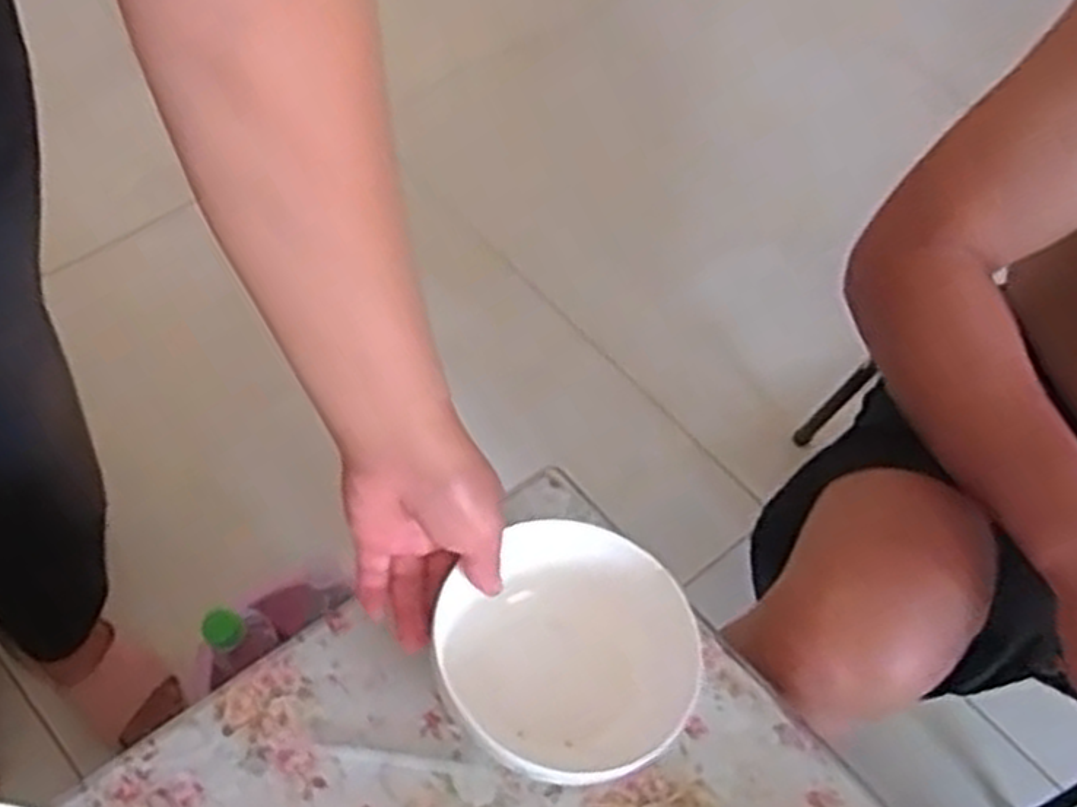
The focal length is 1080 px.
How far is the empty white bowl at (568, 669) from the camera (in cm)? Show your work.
Opposite edges: (432, 652), (703, 652)
True size ≈ 15.0 cm
Apparent size = 703 − 432 = 271 px
Distance = focal length × true size ÷ apparent size = 1080 × 15.0 ÷ 271 = 59.8 cm
